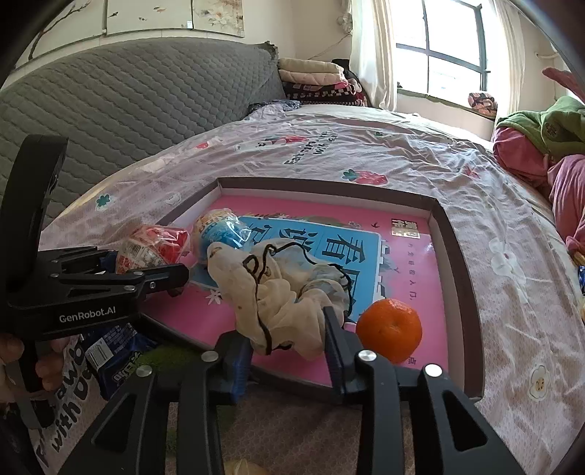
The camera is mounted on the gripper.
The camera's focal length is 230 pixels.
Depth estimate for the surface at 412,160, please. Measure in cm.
40.3 centimetres.

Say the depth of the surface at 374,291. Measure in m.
0.165 metres.

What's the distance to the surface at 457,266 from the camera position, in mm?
148 millimetres.

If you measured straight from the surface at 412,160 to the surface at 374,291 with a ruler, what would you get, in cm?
39.1 centimetres.

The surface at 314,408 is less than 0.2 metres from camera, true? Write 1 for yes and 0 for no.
1

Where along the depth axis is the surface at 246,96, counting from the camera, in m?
1.061 metres.

